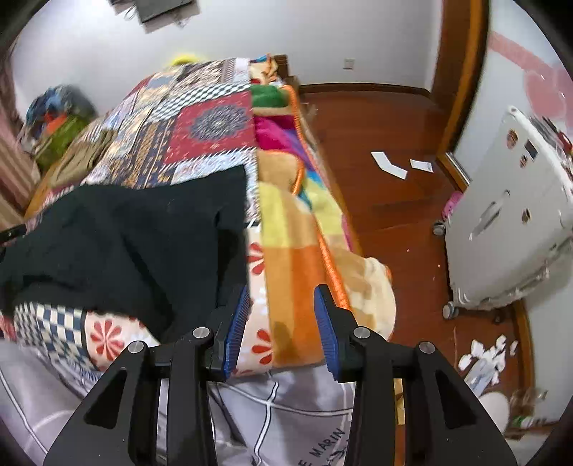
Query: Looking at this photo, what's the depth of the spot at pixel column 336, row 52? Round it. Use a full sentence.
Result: Measured from the camera, the spot at pixel column 336, row 52 is 47 in away.
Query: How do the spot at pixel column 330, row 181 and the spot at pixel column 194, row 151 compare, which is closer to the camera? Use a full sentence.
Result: Of the spot at pixel column 330, row 181 and the spot at pixel column 194, row 151, the lower depth value goes to the spot at pixel column 194, row 151.
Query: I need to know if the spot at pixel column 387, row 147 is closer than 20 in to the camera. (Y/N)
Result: N.
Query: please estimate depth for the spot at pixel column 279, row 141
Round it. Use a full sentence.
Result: From the lens, the spot at pixel column 279, row 141 is about 15 in away.
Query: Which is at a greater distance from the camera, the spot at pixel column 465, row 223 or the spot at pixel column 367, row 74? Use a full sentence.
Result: Between the spot at pixel column 367, row 74 and the spot at pixel column 465, row 223, the one that lies farther from the camera is the spot at pixel column 367, row 74.
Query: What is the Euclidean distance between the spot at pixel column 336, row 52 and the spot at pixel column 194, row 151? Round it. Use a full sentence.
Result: In the real scene, the spot at pixel column 336, row 52 and the spot at pixel column 194, row 151 are separated by 65 in, point to point.
